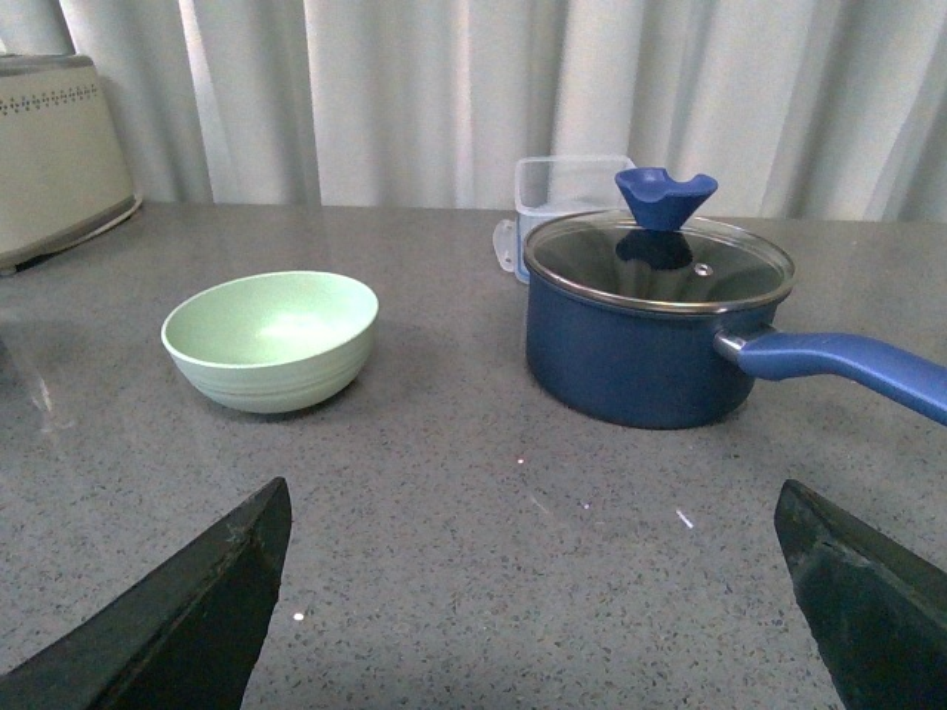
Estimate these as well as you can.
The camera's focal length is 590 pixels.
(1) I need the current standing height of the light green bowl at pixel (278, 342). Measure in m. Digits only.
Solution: 0.058
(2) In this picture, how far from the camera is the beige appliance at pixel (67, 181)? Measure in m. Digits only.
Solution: 0.657
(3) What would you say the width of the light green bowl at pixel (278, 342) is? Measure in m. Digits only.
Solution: 0.127
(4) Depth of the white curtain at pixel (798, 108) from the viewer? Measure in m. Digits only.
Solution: 0.701
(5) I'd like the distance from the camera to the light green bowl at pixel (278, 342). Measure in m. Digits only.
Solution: 0.444
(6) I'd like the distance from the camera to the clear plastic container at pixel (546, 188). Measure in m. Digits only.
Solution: 0.739
